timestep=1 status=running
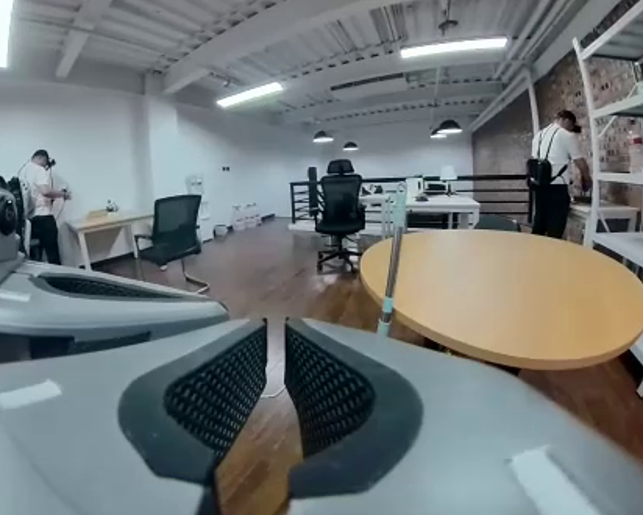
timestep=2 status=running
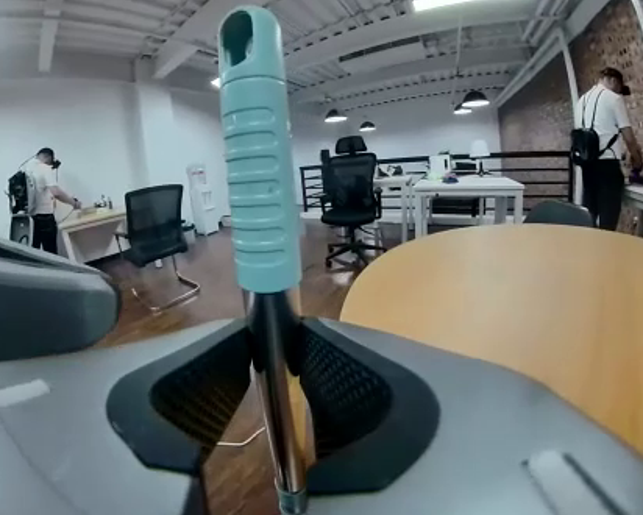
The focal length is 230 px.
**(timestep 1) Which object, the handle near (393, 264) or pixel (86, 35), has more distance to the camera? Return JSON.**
{"answer": "pixel (86, 35)"}

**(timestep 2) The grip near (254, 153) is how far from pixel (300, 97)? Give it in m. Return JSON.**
{"answer_m": 5.79}

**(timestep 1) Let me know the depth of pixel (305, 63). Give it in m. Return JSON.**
{"answer_m": 2.89}

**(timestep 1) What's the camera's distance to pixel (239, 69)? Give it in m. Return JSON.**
{"answer_m": 2.74}

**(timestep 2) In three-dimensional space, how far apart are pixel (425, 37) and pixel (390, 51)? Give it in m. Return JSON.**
{"answer_m": 0.73}

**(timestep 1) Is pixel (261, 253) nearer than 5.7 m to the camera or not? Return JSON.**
{"answer": true}

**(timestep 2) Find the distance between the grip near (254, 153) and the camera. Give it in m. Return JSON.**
{"answer_m": 0.07}

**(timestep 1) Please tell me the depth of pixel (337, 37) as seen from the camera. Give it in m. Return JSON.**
{"answer_m": 2.24}

